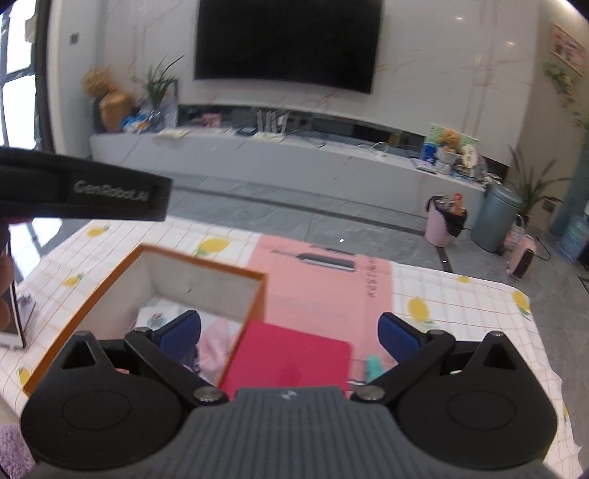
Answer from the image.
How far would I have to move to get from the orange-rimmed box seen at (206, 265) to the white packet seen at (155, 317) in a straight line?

Just about 0.12 meters.

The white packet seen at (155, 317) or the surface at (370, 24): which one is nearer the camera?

That's the white packet seen at (155, 317).

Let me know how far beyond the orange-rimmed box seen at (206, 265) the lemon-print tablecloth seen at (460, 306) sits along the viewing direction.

It's 0.11 meters deeper.

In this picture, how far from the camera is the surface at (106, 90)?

The camera is 1.61 meters from the surface at (106, 90).

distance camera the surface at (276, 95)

1.62 meters, roughly.

